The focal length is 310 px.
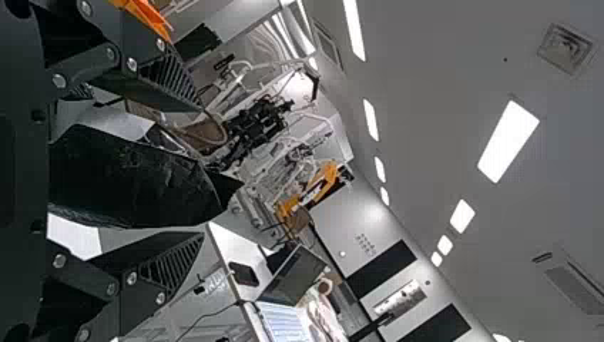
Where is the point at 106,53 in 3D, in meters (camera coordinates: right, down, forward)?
(-0.076, -0.044, 0.117)

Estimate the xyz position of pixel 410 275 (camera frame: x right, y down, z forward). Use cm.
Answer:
(271.5, 277.3, 803.5)

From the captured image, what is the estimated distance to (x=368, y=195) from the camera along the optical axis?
8.36 metres

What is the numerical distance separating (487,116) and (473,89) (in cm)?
28.8

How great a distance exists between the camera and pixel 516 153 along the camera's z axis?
269.8 cm

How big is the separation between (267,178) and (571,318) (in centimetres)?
468.4

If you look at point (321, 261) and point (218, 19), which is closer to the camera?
point (321, 261)

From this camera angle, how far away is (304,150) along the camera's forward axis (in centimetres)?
466.4

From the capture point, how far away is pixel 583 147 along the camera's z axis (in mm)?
2114

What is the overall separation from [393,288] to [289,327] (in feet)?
25.72

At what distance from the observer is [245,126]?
3.22m

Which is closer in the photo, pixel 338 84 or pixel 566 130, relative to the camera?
pixel 566 130

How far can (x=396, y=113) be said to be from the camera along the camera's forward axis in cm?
466.9

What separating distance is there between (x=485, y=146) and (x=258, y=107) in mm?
2358

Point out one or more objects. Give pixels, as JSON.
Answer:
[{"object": "black packet", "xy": [136, 177]}]

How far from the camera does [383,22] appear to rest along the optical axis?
3454 mm

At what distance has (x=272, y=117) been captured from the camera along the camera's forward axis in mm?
3276

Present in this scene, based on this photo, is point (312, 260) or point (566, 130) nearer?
point (312, 260)
